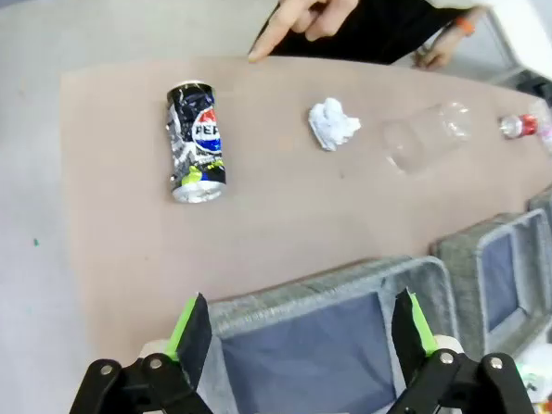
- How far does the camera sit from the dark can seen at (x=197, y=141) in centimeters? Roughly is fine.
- roughly 31 cm
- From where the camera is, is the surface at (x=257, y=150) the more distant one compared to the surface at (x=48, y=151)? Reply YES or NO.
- NO
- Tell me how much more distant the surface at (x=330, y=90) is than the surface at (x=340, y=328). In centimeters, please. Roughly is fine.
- roughly 7 cm
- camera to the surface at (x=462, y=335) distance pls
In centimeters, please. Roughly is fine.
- roughly 39 cm
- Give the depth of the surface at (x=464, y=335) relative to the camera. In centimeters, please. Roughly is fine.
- roughly 39 cm
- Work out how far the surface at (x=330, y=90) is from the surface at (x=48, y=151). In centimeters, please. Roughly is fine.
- roughly 110 cm
